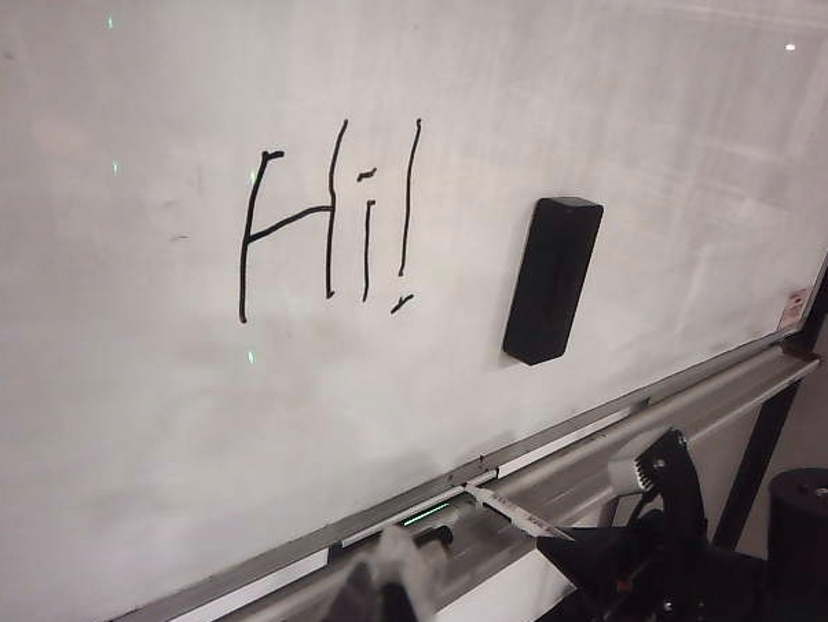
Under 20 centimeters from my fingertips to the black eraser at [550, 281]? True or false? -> false
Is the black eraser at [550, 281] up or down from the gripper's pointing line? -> down
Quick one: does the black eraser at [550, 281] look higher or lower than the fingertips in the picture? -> higher
